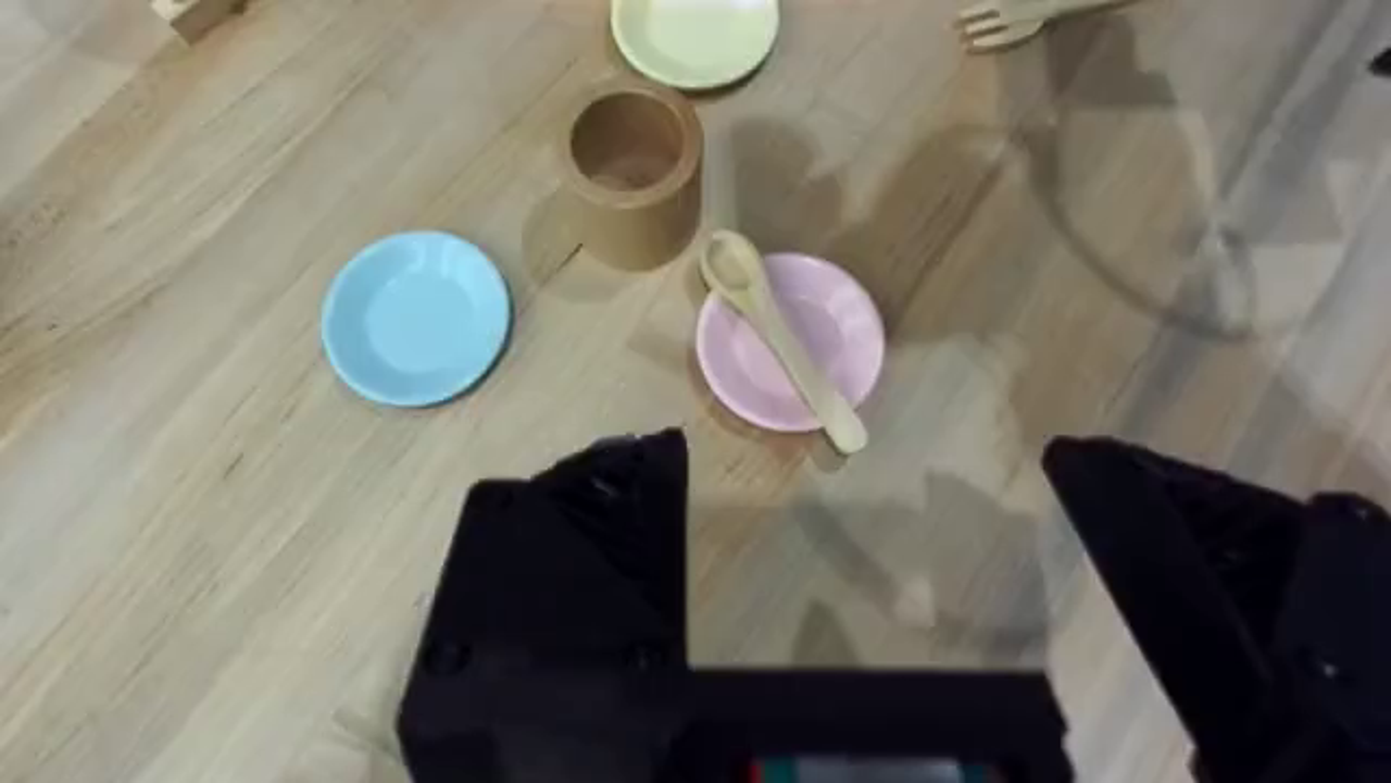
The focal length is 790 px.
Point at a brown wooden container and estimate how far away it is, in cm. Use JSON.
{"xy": [635, 138], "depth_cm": 33.7}
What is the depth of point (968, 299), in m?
0.351
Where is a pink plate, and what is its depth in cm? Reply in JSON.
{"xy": [829, 305], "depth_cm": 34.3}
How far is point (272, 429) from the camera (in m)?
0.334
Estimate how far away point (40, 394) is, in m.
0.338
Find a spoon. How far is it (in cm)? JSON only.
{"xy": [731, 259], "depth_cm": 33.9}
